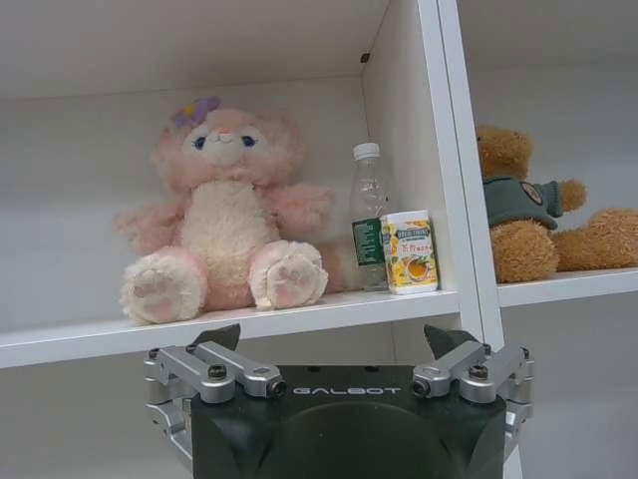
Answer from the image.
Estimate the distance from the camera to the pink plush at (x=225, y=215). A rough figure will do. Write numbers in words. Forty-three centimetres.
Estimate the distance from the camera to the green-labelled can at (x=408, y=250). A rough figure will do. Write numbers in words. Thirty-eight centimetres.
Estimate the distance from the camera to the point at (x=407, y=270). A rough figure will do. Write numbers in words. Thirty-eight centimetres.
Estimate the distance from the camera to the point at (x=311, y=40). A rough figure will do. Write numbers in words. Fifty centimetres.
